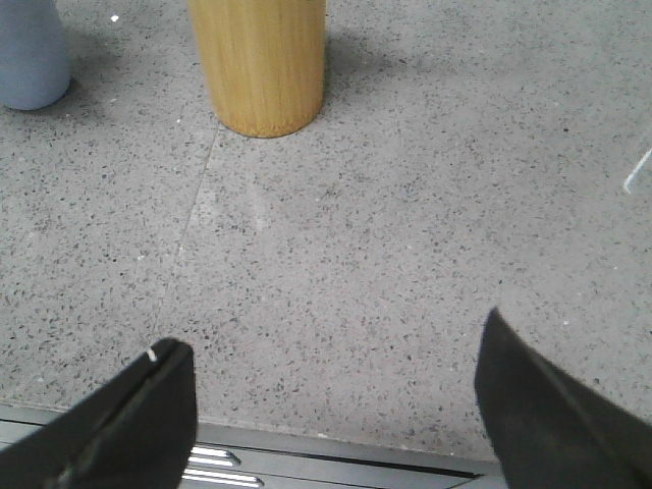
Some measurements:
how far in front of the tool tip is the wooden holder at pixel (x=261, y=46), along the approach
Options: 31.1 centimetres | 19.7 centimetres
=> 19.7 centimetres
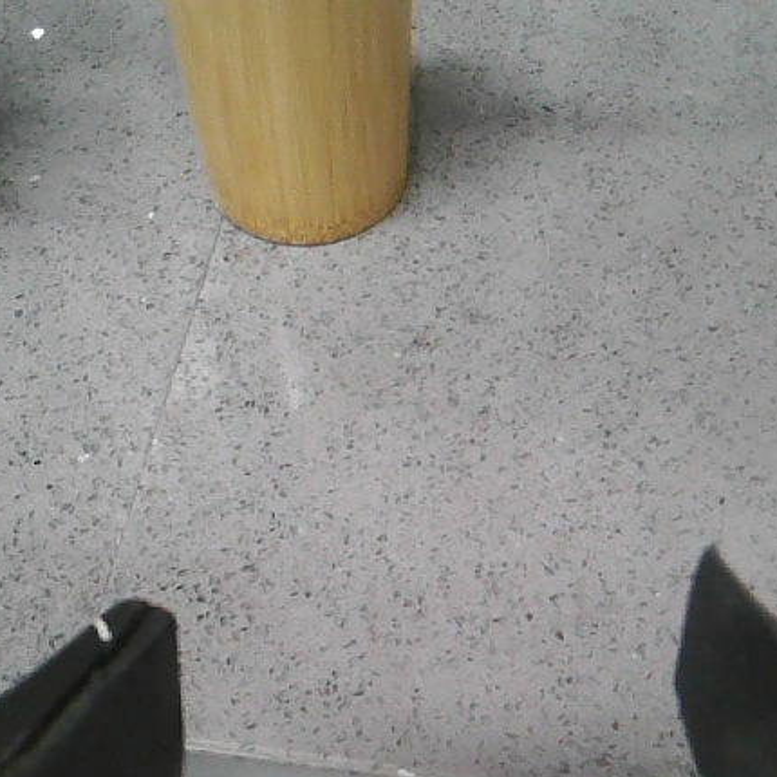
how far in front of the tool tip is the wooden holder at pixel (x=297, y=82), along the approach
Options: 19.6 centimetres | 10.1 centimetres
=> 19.6 centimetres
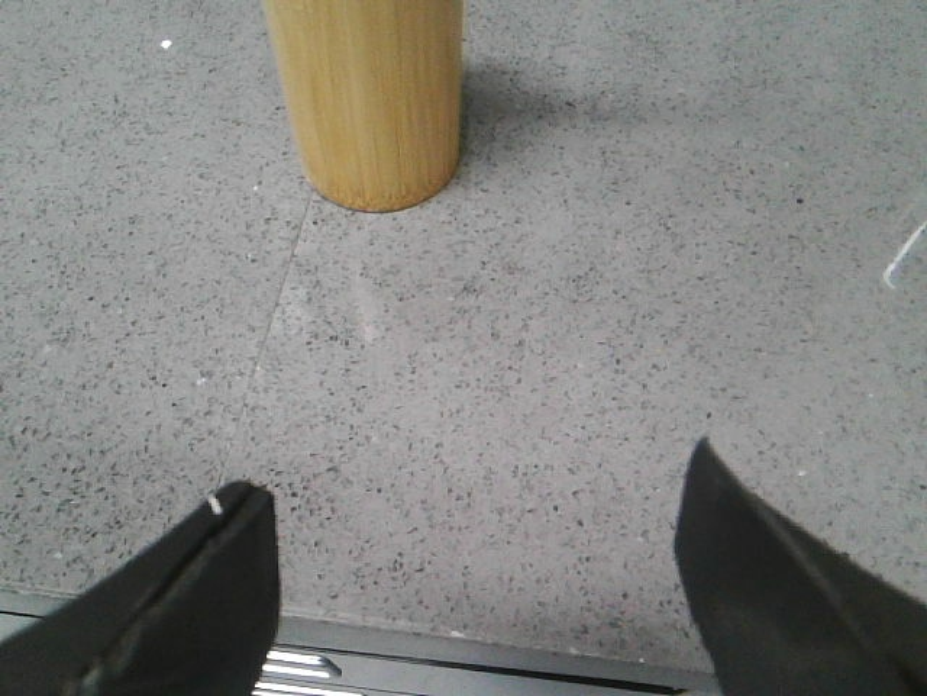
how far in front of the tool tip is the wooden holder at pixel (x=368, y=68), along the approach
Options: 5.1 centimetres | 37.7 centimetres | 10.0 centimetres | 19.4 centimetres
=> 19.4 centimetres
